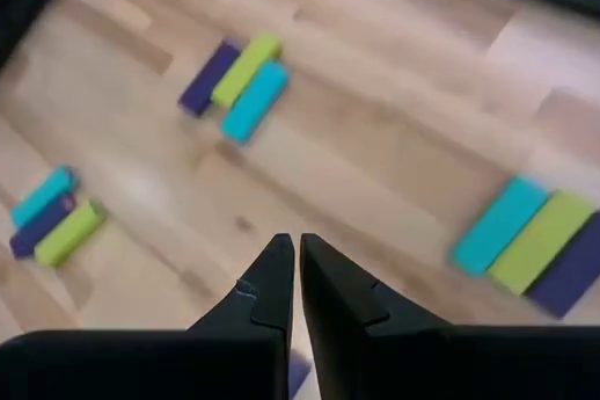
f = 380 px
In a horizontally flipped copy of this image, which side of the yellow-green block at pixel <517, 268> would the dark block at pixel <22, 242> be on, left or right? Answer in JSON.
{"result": "right"}
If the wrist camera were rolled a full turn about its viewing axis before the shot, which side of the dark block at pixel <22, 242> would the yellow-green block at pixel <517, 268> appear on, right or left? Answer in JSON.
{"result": "right"}
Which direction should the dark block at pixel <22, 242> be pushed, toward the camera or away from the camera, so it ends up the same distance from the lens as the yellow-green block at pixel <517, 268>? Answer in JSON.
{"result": "toward the camera"}
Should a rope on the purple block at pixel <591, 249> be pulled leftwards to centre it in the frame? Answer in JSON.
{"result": "yes"}
